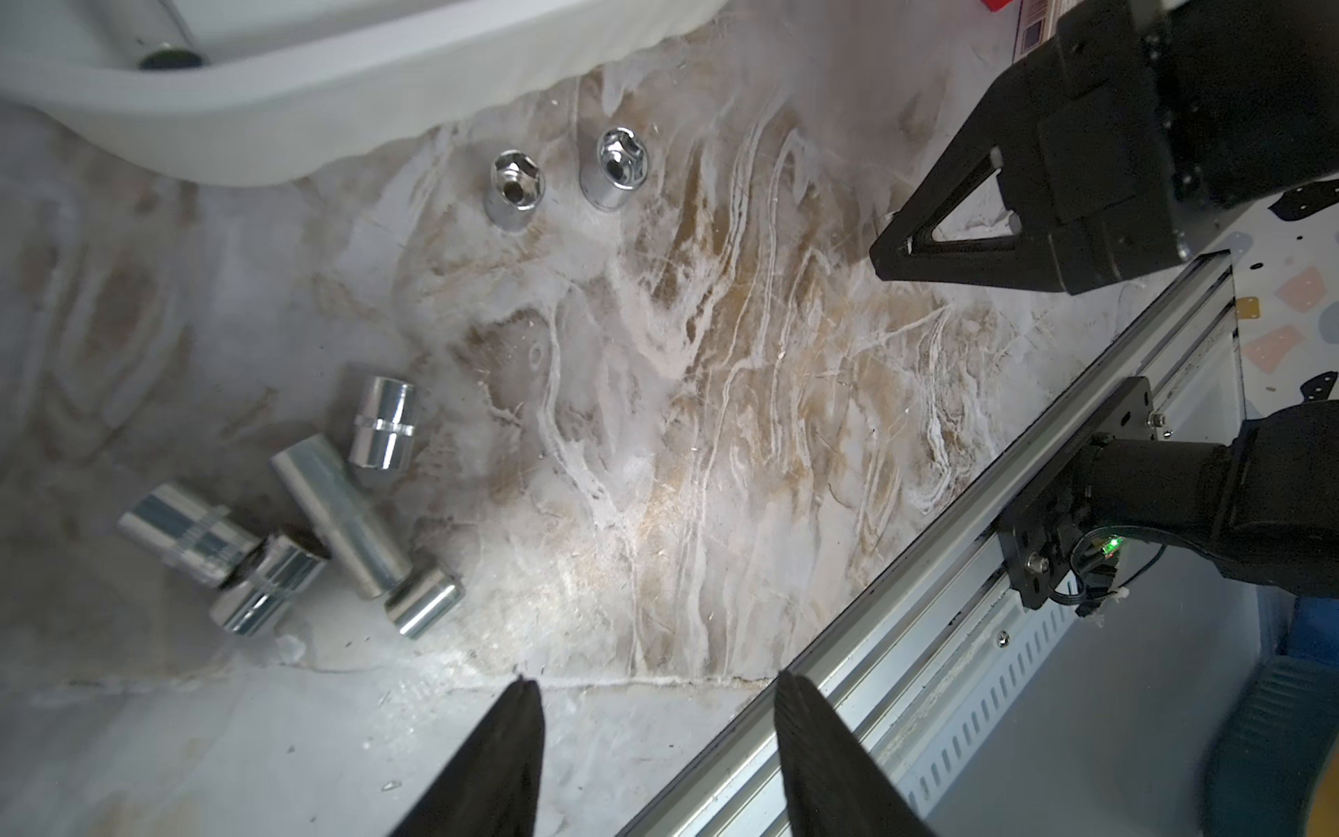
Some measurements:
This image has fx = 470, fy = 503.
[request] Edge to edge, how wide is the chrome socket at pixel (x=616, y=164)? Report lengths in cm. Roughly is fine.
[reply] 3 cm
[request] Depth of the chrome socket at pixel (x=616, y=164) from the viewer? Report lengths in cm. Roughly is fine.
[reply] 17 cm
